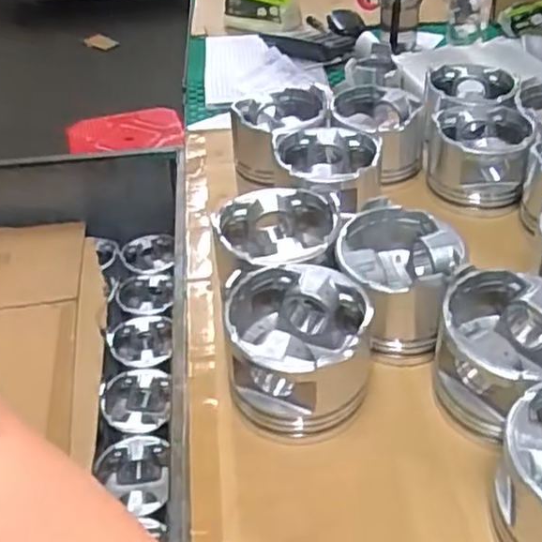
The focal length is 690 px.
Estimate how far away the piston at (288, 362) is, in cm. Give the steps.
Endpoints: (297, 264), (297, 438)
Real size ≈ 12.4 cm
Apparent size = 438 − 264 = 174 px
Distance from the camera = focal length × real size ÷ apparent size = 690 × 12.4 ÷ 174 = 49.2 cm
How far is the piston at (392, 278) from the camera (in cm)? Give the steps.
Endpoints: (401, 206), (401, 357)
Real size ≈ 12.1 cm
Apparent size = 357 − 206 = 151 px
Distance from the camera = focal length × real size ÷ apparent size = 690 × 12.1 ÷ 151 = 55.3 cm
